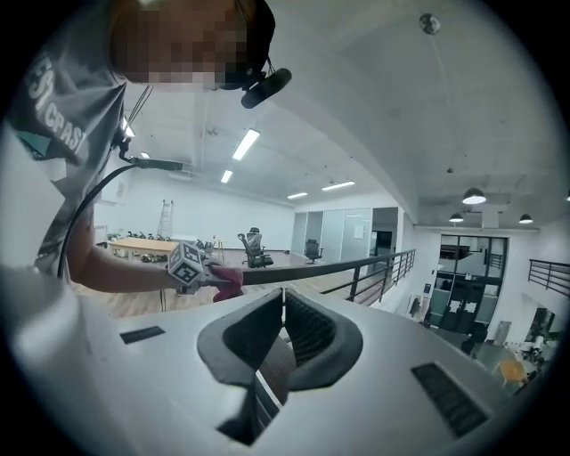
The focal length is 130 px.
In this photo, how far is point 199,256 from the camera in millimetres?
329

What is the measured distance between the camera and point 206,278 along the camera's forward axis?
0.323 m

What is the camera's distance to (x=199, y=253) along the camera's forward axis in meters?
0.335

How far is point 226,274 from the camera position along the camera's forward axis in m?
0.374

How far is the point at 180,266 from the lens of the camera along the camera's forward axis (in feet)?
0.861

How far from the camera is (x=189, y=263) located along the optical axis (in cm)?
27.2

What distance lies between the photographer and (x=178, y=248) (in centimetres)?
28.9

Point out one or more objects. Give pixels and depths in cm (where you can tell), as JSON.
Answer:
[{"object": "cloth", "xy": [231, 276], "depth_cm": 37.7}, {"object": "rail", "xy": [312, 270]}]

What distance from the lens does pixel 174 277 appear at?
26.7 centimetres
